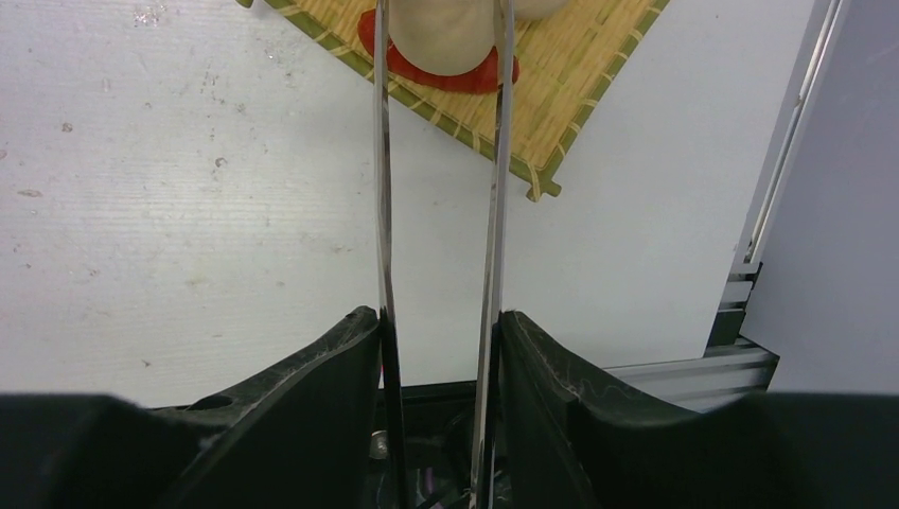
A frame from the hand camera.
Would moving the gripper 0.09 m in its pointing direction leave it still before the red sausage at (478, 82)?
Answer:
Yep.
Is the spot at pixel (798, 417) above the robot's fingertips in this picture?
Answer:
Nope.
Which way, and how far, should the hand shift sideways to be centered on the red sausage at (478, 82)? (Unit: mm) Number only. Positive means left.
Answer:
-22
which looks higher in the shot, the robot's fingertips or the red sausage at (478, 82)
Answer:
The red sausage at (478, 82).
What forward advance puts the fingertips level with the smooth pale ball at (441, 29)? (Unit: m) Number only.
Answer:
0.126
